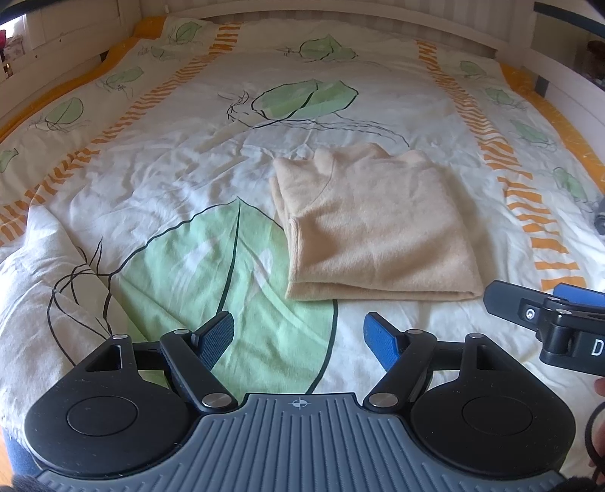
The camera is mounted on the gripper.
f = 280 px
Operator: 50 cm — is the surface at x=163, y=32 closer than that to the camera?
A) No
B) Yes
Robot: A
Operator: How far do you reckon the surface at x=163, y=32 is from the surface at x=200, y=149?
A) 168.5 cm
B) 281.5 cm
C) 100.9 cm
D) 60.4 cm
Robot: C
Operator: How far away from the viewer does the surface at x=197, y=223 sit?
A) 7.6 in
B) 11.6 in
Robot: B
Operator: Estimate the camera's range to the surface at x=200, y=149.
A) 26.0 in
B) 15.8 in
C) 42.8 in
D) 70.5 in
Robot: B
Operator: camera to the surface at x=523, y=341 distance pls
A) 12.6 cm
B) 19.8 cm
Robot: B
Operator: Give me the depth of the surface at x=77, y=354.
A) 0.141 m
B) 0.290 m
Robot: A
